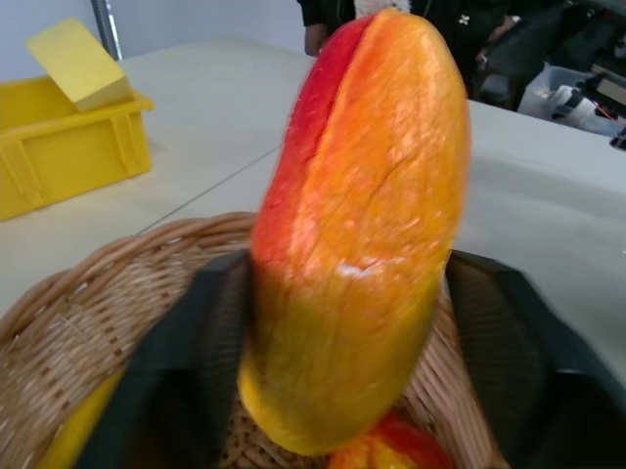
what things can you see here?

a red, orange and yellow fake-looking fruit held in a gripper, a wicker basket with more fruit in it, a yellow bin with a yellow block, and a pale table.

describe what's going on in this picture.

a gripper is holding a shiny red-to-yellow fruit over a wicker basket on a light-coloured table, with a yellow bin off to the left.

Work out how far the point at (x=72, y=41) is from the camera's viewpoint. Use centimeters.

33.4

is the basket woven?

yes, it's a woven wicker basket.

